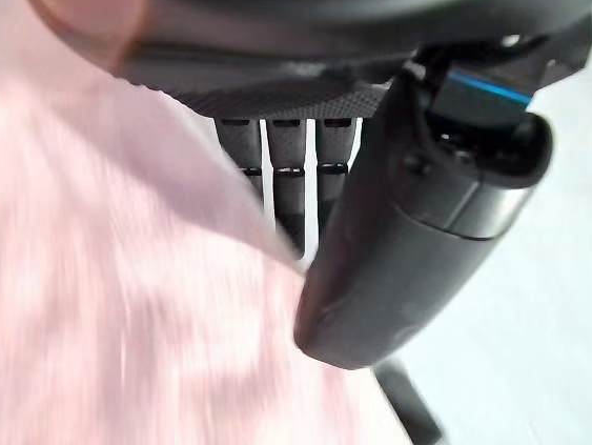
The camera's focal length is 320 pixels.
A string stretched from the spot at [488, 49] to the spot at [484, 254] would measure 3.6 cm.
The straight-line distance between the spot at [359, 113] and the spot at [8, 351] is 14.0 cm.
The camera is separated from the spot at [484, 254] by 6.1 cm.
